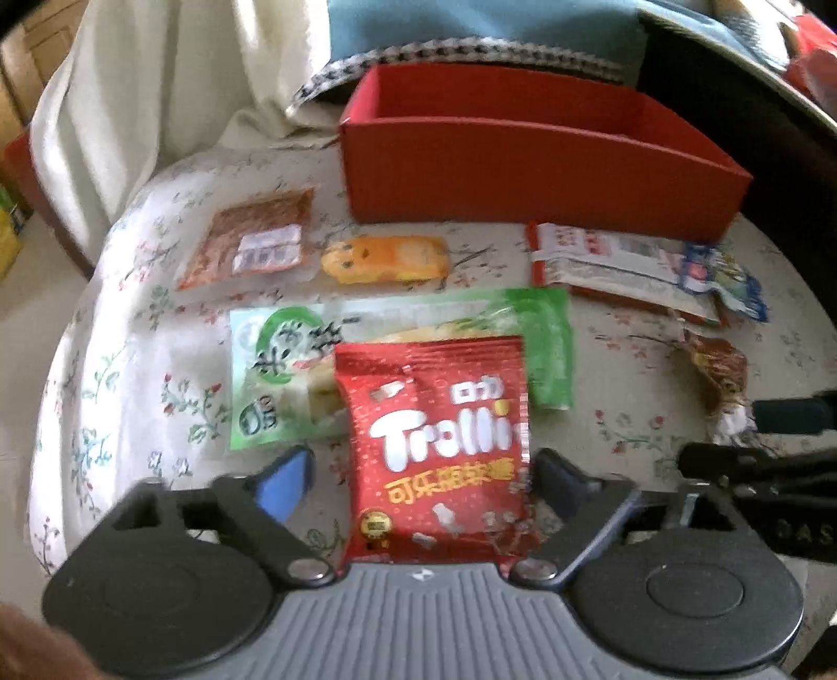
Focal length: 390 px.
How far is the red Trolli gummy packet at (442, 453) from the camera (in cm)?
14.1
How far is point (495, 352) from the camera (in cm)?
15.1
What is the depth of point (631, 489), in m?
0.084
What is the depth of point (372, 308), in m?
0.187
